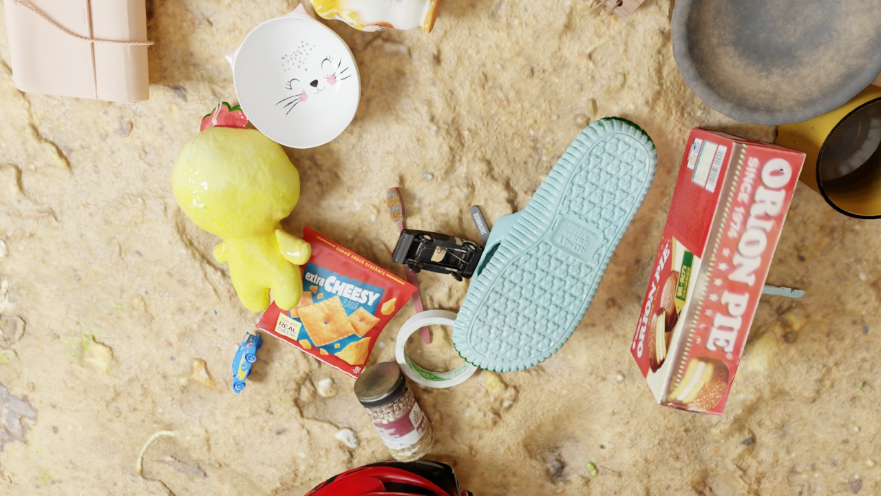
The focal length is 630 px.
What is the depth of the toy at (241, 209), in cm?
61.8
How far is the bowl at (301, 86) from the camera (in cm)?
58.1
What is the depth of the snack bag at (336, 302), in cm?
67.7
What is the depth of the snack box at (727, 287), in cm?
56.8
